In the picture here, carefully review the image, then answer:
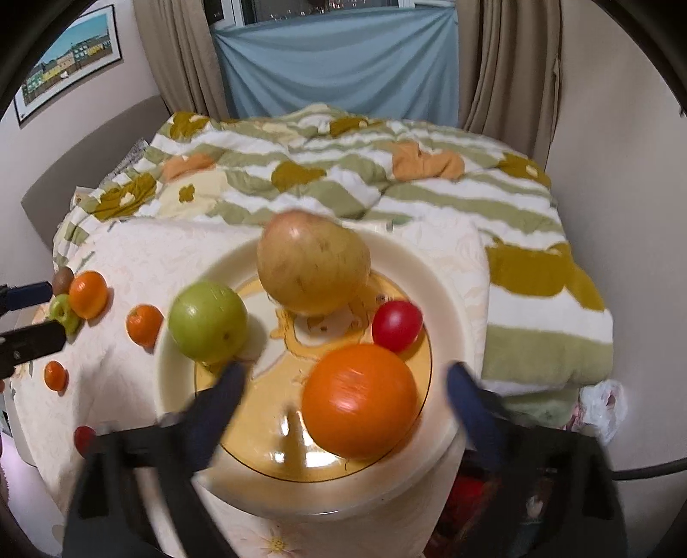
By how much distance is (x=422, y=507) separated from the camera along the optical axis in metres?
0.100

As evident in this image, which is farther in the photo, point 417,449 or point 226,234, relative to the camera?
point 226,234

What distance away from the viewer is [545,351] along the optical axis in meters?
0.264

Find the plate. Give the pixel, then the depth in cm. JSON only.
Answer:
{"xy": [447, 292], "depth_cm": 15.2}

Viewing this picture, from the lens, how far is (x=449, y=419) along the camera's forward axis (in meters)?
0.109

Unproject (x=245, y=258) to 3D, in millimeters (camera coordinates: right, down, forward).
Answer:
(-78, -28, 199)

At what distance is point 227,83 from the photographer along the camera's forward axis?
109.7 cm

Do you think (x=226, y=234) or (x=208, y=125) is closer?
(x=226, y=234)

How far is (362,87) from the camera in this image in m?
1.041

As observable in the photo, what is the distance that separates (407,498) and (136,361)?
23.4 cm

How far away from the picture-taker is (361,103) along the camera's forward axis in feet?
3.648

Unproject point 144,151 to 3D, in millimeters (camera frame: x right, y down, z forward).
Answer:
(-1128, -800, 999)

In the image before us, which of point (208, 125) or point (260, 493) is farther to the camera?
point (208, 125)

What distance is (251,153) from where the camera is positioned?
76.0 cm

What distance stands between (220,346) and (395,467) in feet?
0.385

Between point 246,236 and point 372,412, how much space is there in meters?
0.232

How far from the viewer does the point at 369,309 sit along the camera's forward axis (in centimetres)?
18.3

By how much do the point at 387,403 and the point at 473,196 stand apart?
0.635 m
